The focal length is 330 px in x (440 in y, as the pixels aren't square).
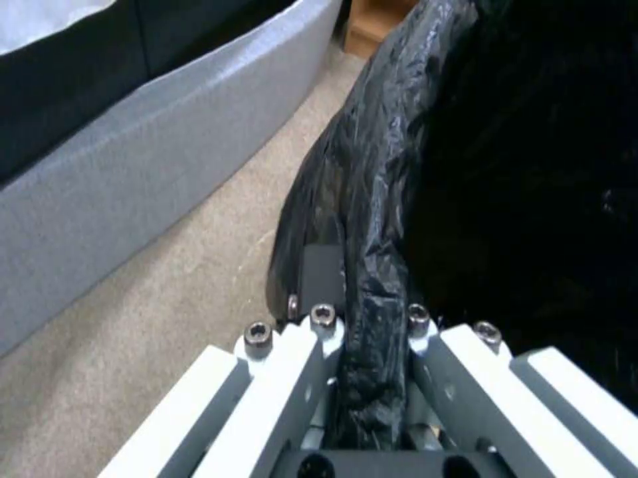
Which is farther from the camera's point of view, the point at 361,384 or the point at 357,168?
the point at 357,168

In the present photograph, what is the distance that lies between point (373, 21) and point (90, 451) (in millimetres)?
1027

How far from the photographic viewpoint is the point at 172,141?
0.468m

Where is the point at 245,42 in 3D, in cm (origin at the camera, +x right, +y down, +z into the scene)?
(-12.4, -24.9, 54.6)

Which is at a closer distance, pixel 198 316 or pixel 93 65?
pixel 93 65

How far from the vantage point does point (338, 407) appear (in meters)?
0.090

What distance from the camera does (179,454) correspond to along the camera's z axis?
0.063 meters

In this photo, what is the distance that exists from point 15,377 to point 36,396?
34mm

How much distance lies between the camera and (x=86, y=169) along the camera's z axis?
0.376 m

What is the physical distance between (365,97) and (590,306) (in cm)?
19.9

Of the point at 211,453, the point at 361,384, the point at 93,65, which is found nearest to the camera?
the point at 211,453

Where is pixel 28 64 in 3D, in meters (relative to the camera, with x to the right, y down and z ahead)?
(-0.254, -0.114, 0.281)

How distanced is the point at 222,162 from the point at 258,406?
56.6 cm

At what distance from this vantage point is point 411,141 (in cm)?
10.4

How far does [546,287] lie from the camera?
0.735 feet

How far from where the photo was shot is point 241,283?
52.4 centimetres

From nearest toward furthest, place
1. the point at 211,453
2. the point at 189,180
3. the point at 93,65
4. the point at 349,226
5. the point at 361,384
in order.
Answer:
the point at 211,453, the point at 361,384, the point at 349,226, the point at 93,65, the point at 189,180

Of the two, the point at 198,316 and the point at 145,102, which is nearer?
the point at 145,102

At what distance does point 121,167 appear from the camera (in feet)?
1.364

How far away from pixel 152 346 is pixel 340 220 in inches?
16.72

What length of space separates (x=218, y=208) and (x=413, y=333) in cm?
54.8

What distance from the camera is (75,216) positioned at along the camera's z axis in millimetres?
392

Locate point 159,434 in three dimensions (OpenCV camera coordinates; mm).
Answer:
(-32, 29, 64)
